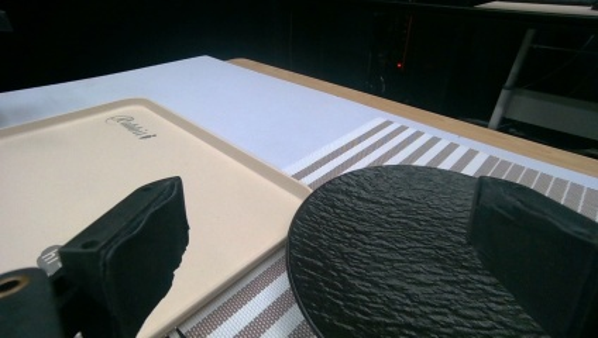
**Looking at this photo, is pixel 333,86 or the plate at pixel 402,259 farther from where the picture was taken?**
Pixel 333,86, by depth.

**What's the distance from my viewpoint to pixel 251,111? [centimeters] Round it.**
About 46 cm from the camera.

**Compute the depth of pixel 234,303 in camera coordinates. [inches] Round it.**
Its depth is about 8 in.

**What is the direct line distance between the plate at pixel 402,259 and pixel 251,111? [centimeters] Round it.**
It comes to 32 cm.

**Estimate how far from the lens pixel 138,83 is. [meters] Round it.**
Roughly 0.56 m.

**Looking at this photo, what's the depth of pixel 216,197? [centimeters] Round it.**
28 cm or so.

